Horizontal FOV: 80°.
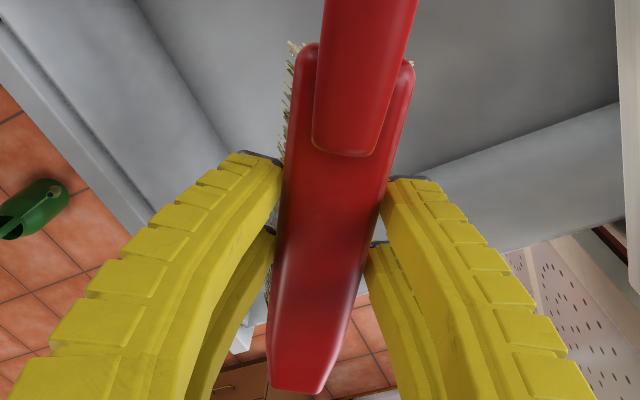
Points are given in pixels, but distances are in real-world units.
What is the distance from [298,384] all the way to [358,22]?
16.1cm

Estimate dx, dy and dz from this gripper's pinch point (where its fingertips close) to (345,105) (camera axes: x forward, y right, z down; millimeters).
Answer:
(-44, 5, -34)

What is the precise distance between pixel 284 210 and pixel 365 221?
1.11 inches

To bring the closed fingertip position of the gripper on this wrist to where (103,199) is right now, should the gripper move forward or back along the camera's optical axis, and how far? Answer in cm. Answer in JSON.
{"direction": "forward", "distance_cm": 8.7}

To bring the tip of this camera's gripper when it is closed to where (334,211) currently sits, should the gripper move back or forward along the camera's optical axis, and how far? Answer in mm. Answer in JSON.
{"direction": "back", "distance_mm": 19}

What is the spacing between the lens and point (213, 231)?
96 millimetres

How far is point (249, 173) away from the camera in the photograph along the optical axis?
4.90 inches

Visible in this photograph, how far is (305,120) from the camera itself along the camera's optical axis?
0.113 meters

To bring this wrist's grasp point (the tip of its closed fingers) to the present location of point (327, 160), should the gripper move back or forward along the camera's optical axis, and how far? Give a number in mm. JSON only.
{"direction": "back", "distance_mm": 28}

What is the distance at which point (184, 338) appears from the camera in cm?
7.0

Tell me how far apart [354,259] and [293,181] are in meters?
0.038

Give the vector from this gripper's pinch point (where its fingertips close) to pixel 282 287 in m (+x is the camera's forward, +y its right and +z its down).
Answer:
(0.003, -0.017, 0.026)

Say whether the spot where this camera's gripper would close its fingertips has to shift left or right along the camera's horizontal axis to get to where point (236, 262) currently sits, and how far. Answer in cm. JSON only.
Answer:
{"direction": "left", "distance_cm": 2.5}

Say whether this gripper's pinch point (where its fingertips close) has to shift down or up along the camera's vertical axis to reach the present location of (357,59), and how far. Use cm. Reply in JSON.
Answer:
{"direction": "up", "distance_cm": 4.3}

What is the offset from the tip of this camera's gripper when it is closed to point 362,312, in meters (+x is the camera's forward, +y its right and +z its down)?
(1.589, 0.192, 0.506)

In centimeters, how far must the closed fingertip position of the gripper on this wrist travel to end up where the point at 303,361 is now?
7.1

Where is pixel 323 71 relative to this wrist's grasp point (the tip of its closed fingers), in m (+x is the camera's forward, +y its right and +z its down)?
(-0.046, -0.001, -0.042)

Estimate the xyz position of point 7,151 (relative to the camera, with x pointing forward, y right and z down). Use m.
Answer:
(1.375, -1.131, -0.175)

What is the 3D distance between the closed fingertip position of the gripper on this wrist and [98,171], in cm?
15.5

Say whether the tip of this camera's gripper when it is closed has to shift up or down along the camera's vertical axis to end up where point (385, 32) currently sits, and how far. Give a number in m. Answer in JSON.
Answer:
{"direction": "up", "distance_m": 0.049}
